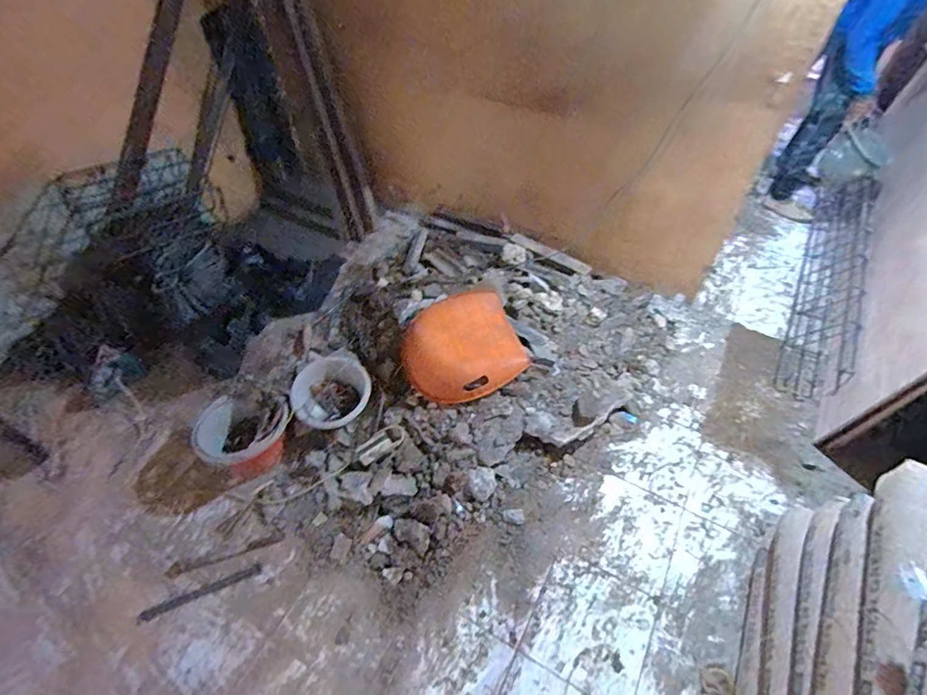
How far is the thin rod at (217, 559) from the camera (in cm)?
140.8
